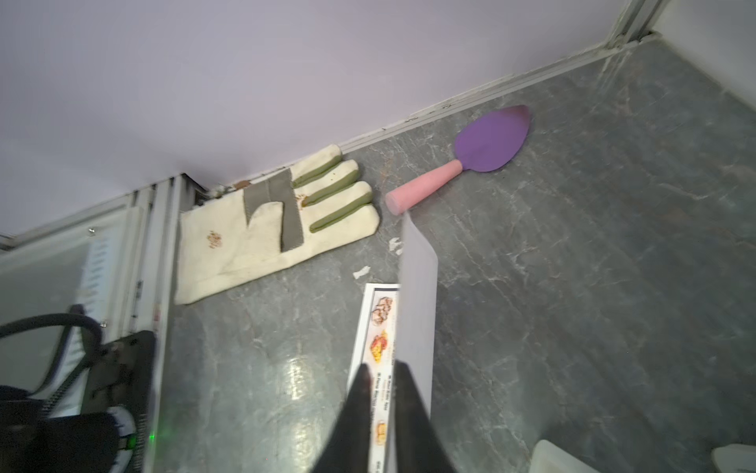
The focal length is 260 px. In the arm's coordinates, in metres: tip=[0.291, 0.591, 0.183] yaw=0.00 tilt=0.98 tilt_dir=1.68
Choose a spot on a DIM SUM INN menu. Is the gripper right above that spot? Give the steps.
DIM SUM INN menu: pixel (376, 329)
Spot straight below the gripper: (411, 384)
Error right in the picture ≈ -0.032 m
Error up in the picture ≈ 0.045 m
Picture right, in the arm's axes = (cos(yaw), sin(yaw)) = (cos(0.00), sin(0.00)) = (1.000, 0.000)
Picture up, in the arm's axes = (-sin(yaw), cos(yaw)) = (0.000, 1.000)
Move = error right × picture right + error up × picture up = -0.032 × (1.000, 0.000) + 0.045 × (0.000, 1.000) = (-0.032, 0.045) m
Target = tip + move = (0.291, 0.591) + (-0.032, 0.045) = (0.259, 0.636) m
Length of the move = √((-0.032)² + 0.045²) = 0.055 m
Lined up (within 0.02 m)? 0.055 ≥ 0.02, so no
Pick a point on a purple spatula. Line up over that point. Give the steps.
Purple spatula: pixel (489, 142)
Spot straight below the gripper: (411, 384)
Error right in the picture ≈ 0.110 m
Error up in the picture ≈ 0.246 m
Picture right, in the arm's axes = (cos(yaw), sin(yaw)) = (cos(0.00), sin(0.00)) = (1.000, 0.000)
Picture up, in the arm's axes = (-sin(yaw), cos(yaw)) = (0.000, 1.000)
Move = error right × picture right + error up × picture up = 0.110 × (1.000, 0.000) + 0.246 × (0.000, 1.000) = (0.110, 0.246) m
Target = tip + move = (0.291, 0.591) + (0.110, 0.246) = (0.401, 0.837) m
Length of the move = √(0.110² + 0.246²) = 0.269 m
Lined up already (within 0.02 m)? 0.269 ≥ 0.02, so no
